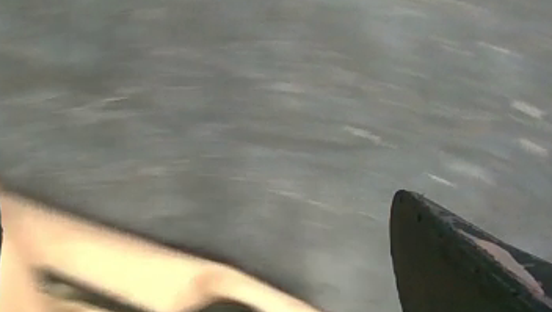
<question>Distance of the spot at (364,177) from the lens? Report lengths in cm.</question>
<answer>36.8</answer>
<question>Distance of the spot at (87,3) from the lens? Report lengths in cm.</question>
<answer>28.6</answer>
<question>Distance of the spot at (460,46) from the lens? Report lengths in cm.</question>
<answer>39.1</answer>
<question>Distance of the spot at (11,123) from the lens? Report lengths in cm.</question>
<answer>27.6</answer>
<question>Distance of the spot at (126,152) from the lens? Report lengths in cm.</question>
<answer>30.2</answer>
<question>Distance of the spot at (403,168) from the lens? Report lengths in cm.</question>
<answer>38.0</answer>
<question>need distance the spot at (460,46) to the spot at (87,3)
Report lengths in cm.</question>
<answer>21.2</answer>
